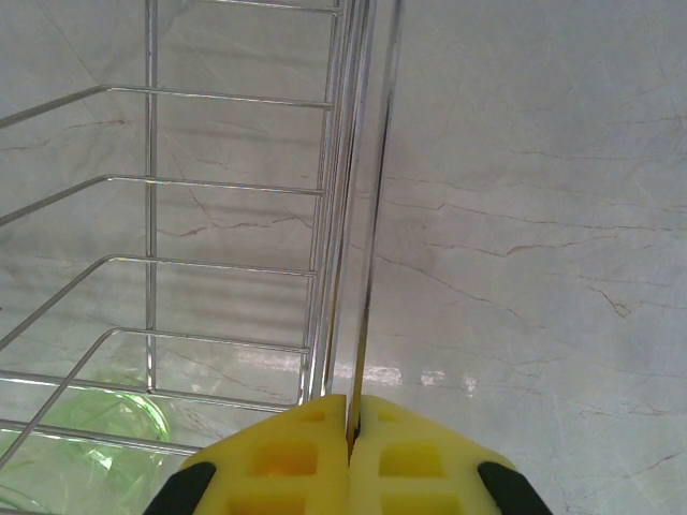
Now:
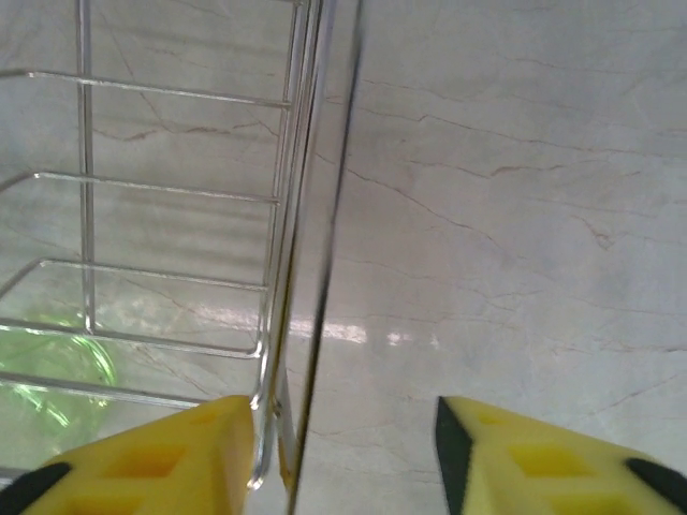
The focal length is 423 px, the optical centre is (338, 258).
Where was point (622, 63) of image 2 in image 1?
[622, 151]
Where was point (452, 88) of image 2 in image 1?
[466, 180]
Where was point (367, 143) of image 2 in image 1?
[391, 230]
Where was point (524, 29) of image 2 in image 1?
[528, 127]
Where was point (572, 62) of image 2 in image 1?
[576, 152]
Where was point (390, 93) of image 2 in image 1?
[410, 187]
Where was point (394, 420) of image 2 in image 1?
hidden
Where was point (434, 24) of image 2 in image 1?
[446, 127]
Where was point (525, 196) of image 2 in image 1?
[541, 272]
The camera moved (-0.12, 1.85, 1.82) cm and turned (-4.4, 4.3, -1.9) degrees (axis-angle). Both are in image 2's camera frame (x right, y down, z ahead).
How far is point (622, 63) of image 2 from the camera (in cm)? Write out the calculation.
Match in image 1: (622, 151)
Lens distortion: small
With the camera's turn undone = (622, 151) rotated by (4.4, -4.3, 1.9) degrees = (587, 130)
Disparity in y = 130 - 63 = 67 px
Pixels from centre = 130 - 258 = -128 px
Depth = (focal length · move down - pixels from centre · move ahead) / disparity = (423 · 1.85 - (-128) · 1.82) / 67 = (782.55 - (-232.96)) / 67 = 1015.51 / 67 = 15.2 cm
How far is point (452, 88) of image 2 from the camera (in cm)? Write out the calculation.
Match in image 1: (466, 180)
Lens distortion: small
With the camera's turn undone = (466, 180) rotated by (4.4, -4.3, 1.9) degrees = (437, 152)
Disparity in y = 152 - 88 = 64 px
Pixels from centre = 152 - 258 = -106 px
Depth = (focal length · move down - pixels from centre · move ahead) / disparity = (423 · 1.85 - (-106) · 1.82) / 64 = (782.55 - (-192.92)) / 64 = 975.47 / 64 = 15.2 cm
